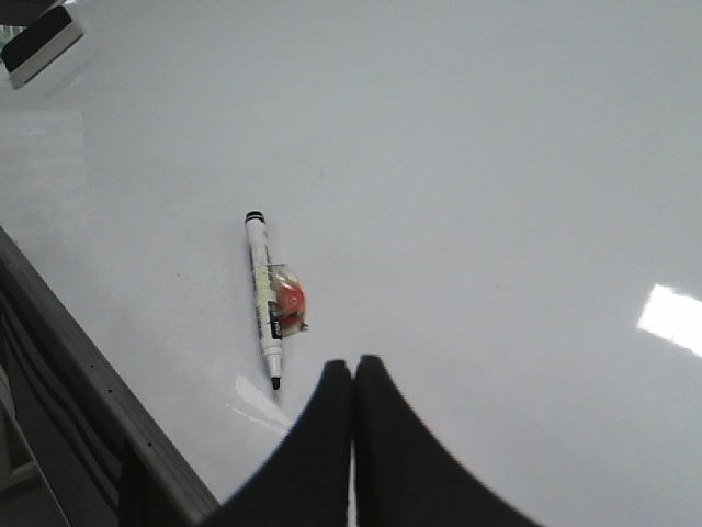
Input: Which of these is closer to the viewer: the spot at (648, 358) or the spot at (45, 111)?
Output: The spot at (648, 358).
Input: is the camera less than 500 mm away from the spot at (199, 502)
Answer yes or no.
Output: Yes.
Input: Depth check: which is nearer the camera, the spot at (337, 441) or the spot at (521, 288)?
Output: The spot at (337, 441).
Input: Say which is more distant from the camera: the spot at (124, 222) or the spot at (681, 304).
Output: The spot at (124, 222).
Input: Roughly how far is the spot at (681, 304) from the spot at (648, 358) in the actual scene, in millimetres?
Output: 34 mm.
